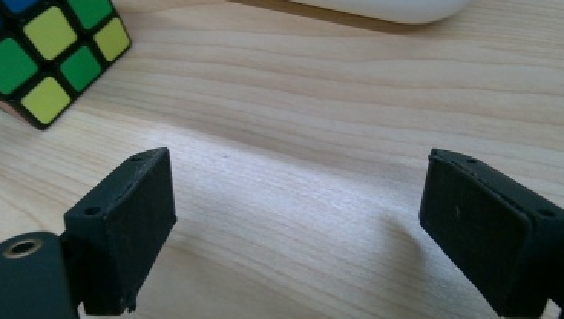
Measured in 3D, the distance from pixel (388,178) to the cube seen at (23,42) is 13 centimeters.
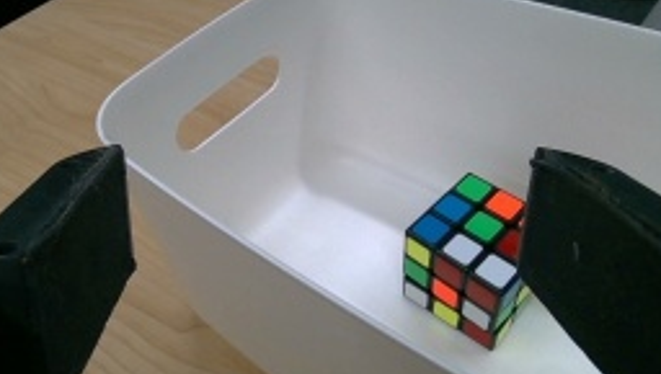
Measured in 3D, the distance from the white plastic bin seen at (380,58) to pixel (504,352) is 18 centimeters.
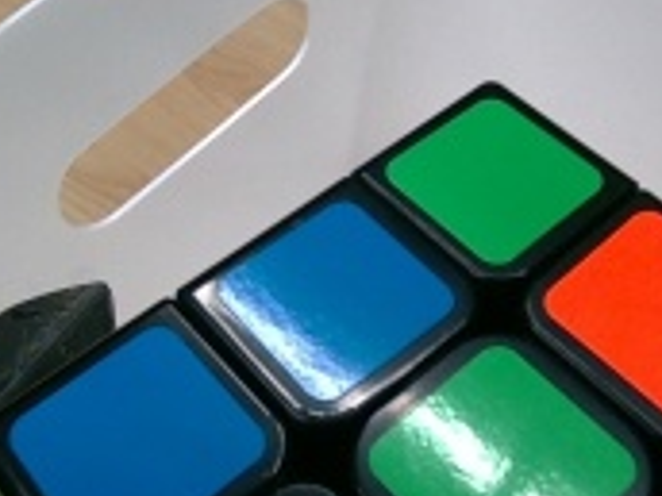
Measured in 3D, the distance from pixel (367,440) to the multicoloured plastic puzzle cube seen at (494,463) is 1 centimeter.
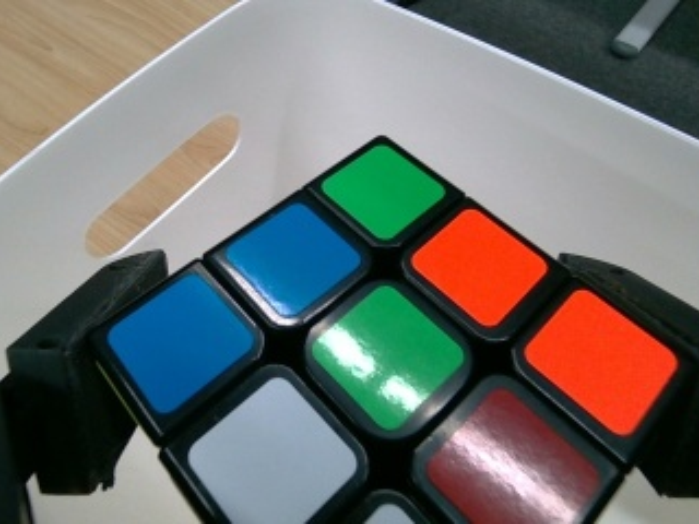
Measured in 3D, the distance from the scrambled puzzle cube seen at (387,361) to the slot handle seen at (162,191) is 29 centimeters.
